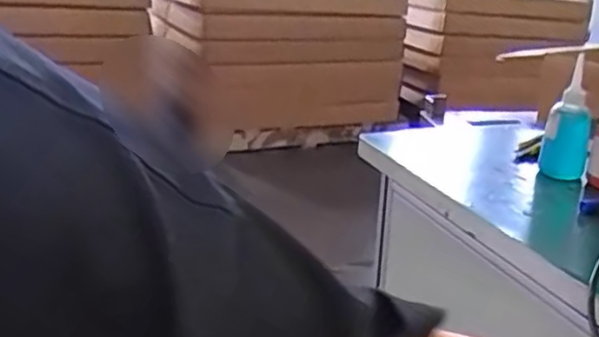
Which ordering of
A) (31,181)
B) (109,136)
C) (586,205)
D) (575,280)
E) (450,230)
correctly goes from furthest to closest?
1. (450,230)
2. (586,205)
3. (575,280)
4. (109,136)
5. (31,181)

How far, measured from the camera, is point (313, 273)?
285mm

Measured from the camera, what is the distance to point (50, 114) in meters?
0.212

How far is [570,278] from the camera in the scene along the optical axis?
623 millimetres

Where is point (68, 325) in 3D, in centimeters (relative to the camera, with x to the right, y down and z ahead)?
(-6.6, 4.6, 20.9)

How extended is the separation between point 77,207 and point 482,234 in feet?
2.011

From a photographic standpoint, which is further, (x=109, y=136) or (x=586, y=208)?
(x=586, y=208)

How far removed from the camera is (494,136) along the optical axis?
1.139m

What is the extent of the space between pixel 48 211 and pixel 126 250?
28 mm

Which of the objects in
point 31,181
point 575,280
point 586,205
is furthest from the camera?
point 586,205

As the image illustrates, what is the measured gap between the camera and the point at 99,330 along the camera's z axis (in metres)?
0.214

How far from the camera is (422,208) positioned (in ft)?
3.047

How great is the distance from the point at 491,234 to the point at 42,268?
23.90 inches

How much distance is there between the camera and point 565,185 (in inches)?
33.45

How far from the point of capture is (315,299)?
279 mm

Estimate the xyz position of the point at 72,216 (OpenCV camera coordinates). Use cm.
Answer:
(-6.5, 1.5, 21.3)

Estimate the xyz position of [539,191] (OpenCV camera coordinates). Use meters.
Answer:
(0.315, 0.030, 0.856)

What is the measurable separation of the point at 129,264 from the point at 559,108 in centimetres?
80.4

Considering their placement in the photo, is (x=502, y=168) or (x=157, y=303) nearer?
(x=157, y=303)

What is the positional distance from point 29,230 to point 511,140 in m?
0.977

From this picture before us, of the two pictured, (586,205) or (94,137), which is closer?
(94,137)

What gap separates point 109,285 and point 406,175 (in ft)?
2.373

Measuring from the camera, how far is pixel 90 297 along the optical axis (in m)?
0.213
